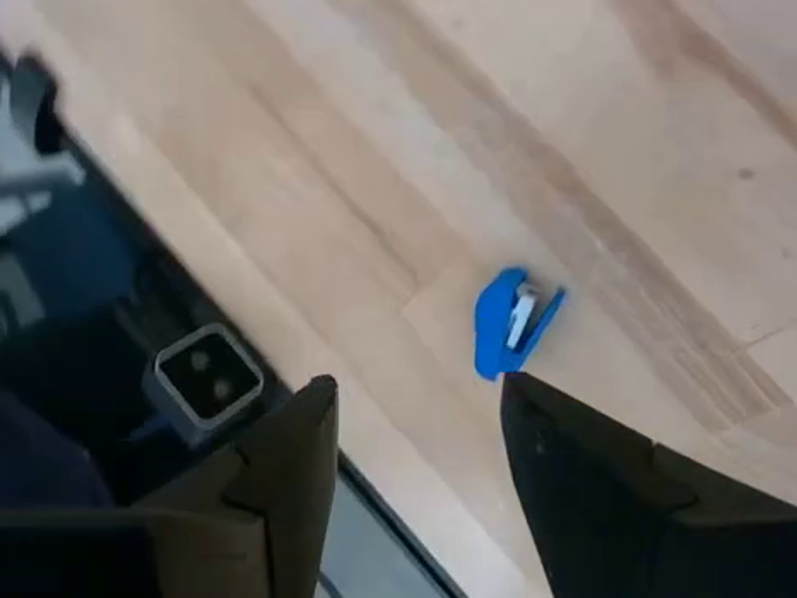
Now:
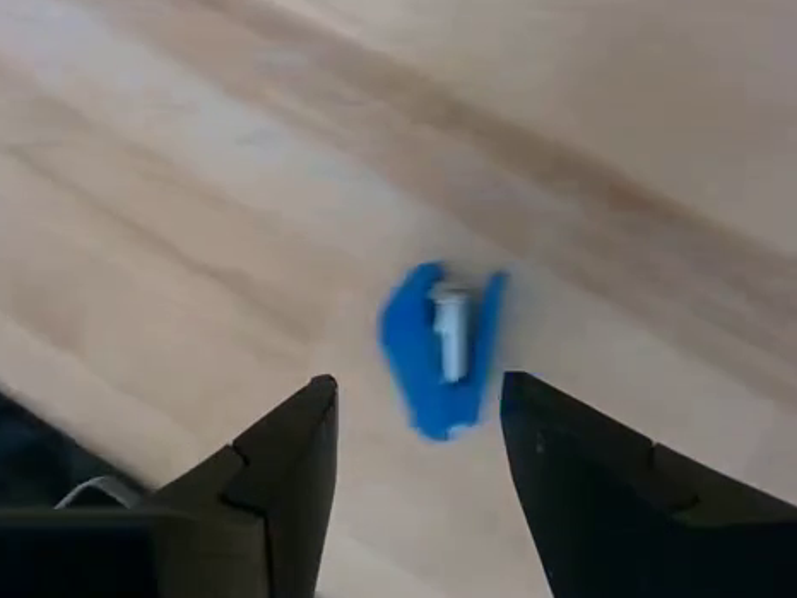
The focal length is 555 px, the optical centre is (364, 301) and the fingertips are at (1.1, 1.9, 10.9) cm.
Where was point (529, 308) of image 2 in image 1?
[574, 317]
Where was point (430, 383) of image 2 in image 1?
[496, 344]
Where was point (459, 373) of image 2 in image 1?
[516, 344]
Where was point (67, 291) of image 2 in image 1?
[248, 190]
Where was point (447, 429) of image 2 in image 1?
[496, 375]
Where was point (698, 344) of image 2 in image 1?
[668, 375]
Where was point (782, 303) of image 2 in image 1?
[724, 367]
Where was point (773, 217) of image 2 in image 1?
[737, 317]
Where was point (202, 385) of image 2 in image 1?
[325, 287]
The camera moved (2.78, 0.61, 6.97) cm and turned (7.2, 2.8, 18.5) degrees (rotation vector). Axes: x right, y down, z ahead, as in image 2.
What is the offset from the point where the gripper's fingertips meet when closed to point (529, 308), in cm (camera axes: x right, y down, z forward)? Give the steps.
Match in image 1: (574, 317)
Lens distortion: small, but the shift is too small to rely on once the turn is undone
Estimated depth: about 12.6 cm
Right of the camera = (x - centre x) * depth / focal length = (529 - 364) * 12.6 / 555 = 3.7 cm
Down from the camera = (y - centre y) * depth / focal length = (308 - 301) * 12.6 / 555 = 0.2 cm
Offset = (right, down, depth) - fingertips = (3.7, 0.2, 12.6) - (1.1, 1.9, 10.9) = (2.6, -1.7, 1.7) cm
Would the fingertips close on that exact spot? no
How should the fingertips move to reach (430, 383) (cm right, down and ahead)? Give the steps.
Match in image 1: (496, 344)
Lens distortion: small
Corrected for the turn = (496, 344) rotated by (-7.2, -2.8, -18.5) degrees = (488, 373)
Parallax in x = 488 - 430 = 58 px
Pixels from centre = 488 - 364 = 124 px
Depth = (focal length * move right - pixels from centre * move ahead) / parallax = (555 * 2.78 - 124 * 6.97) / 58 = (1542.9 - 864.28) / 58 = 678.62 / 58 = 11.7 cm
Right of the camera = (x - centre x) * depth / focal length = (430 - 364) * 11.7 / 555 = 1.4 cm
Down from the camera = (y - centre y) * depth / focal length = (383 - 301) * 11.7 / 555 = 1.7 cm
Offset = (right, down, depth) - fingertips = (1.4, 1.7, 11.7) - (1.1, 1.9, 10.9) = (0.3, -0.2, 0.8) cm
Would the fingertips close on that exact spot? maybe
